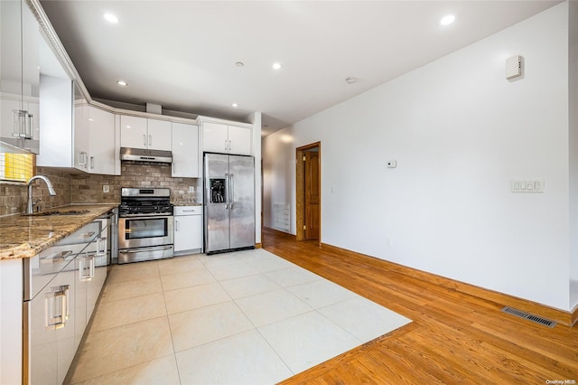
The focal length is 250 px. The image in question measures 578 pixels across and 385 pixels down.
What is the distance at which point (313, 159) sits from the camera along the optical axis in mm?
5664

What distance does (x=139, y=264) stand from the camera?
12.3ft

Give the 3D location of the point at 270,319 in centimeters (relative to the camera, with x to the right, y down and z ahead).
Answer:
(-16, 110, 213)

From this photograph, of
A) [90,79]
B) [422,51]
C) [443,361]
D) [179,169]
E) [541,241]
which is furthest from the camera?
[179,169]

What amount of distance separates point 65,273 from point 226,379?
3.53 ft

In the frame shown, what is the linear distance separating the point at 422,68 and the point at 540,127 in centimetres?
146

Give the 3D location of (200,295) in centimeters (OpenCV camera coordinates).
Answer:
(-95, 110, 263)

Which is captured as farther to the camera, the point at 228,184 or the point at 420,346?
the point at 228,184

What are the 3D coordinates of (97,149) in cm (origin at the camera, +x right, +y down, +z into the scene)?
(-281, -63, 358)

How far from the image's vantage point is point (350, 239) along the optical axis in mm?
4164

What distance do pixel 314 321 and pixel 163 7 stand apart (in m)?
2.98

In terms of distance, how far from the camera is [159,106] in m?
4.40

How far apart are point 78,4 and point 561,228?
453 cm

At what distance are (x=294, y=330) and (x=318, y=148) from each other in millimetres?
3860

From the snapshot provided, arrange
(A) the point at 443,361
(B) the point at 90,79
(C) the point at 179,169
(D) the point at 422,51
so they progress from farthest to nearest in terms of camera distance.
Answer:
(C) the point at 179,169, (B) the point at 90,79, (D) the point at 422,51, (A) the point at 443,361

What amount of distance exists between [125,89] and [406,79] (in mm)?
4130

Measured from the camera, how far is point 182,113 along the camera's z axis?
4.87m

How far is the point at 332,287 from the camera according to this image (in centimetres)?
283

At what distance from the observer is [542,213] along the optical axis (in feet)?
7.25

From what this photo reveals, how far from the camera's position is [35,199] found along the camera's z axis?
2416 mm

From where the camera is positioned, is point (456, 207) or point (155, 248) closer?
point (456, 207)

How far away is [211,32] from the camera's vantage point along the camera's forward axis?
244cm

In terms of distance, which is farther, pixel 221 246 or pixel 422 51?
pixel 221 246
